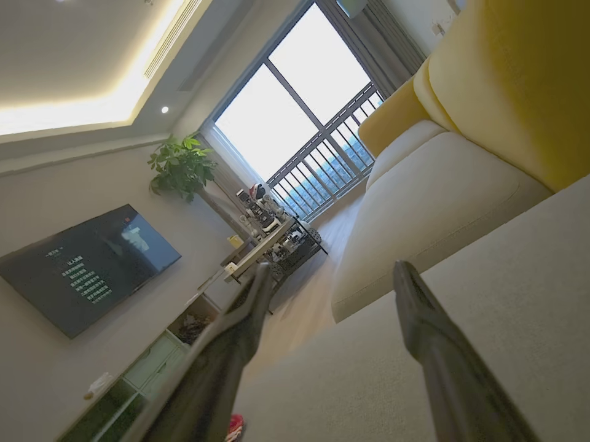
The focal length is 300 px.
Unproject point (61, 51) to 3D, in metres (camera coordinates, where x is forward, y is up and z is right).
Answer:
(2.528, 1.290, -1.778)

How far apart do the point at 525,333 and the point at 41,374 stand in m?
2.69

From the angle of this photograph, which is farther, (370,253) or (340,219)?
(340,219)

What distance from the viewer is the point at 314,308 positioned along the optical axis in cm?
185.3

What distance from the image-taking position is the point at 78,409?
200.4 cm

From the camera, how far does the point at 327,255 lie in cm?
270.0

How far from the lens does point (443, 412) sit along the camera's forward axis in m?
0.06

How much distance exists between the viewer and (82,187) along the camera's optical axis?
305.7 cm

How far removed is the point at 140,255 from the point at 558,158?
3.11m

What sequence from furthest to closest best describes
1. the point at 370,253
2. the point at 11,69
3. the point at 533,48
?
the point at 11,69 > the point at 370,253 > the point at 533,48

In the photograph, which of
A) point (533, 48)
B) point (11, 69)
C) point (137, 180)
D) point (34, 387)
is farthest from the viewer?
point (137, 180)

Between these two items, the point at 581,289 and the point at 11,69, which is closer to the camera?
the point at 581,289

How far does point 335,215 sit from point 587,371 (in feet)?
12.98

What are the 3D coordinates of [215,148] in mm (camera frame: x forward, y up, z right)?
(4492, 1014, -1102)

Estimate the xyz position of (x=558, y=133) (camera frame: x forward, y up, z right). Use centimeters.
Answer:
(46.9, 15.1, 44.3)

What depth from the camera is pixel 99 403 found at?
6.456ft

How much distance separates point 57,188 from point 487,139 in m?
3.35

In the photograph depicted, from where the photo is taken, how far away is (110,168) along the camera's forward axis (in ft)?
11.22

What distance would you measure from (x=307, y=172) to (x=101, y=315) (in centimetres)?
293.8

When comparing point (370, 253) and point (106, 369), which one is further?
point (106, 369)

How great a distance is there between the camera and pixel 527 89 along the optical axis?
0.47 m

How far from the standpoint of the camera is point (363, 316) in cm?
50.5

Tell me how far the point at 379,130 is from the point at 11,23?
2729 millimetres
